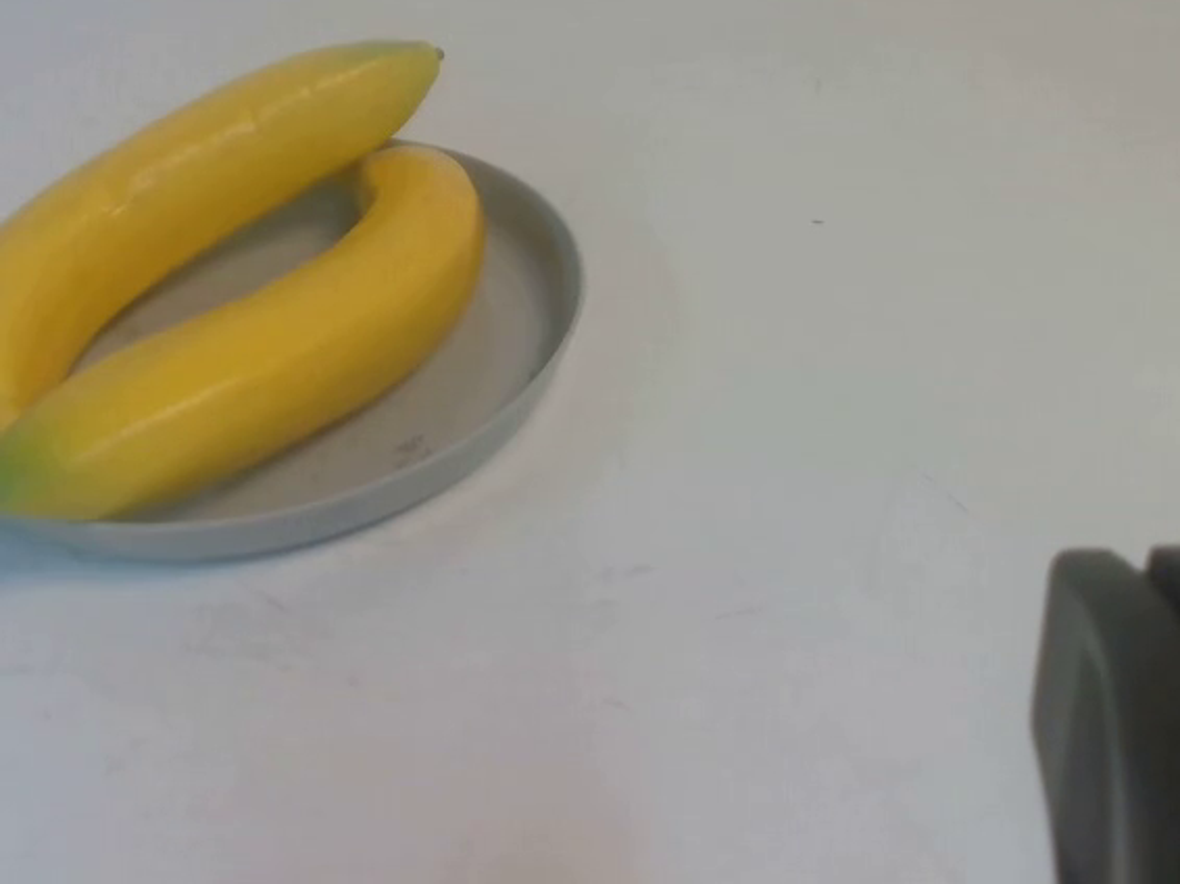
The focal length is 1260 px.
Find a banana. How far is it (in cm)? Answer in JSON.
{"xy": [178, 432], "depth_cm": 29.3}
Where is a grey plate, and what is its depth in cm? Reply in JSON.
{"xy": [378, 463], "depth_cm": 31.9}
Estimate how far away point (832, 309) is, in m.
0.370
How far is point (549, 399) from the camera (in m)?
0.343
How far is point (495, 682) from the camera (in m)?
0.274
